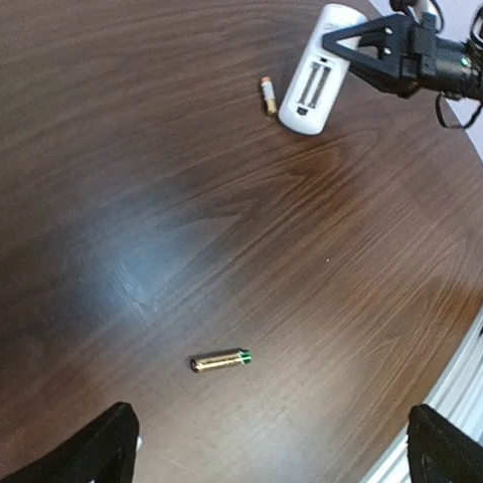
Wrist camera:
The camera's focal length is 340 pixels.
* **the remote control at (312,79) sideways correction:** 3.8 cm to the right.
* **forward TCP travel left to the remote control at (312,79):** 27.3 cm.
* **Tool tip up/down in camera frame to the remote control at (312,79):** Up.
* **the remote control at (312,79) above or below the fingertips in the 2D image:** Above.
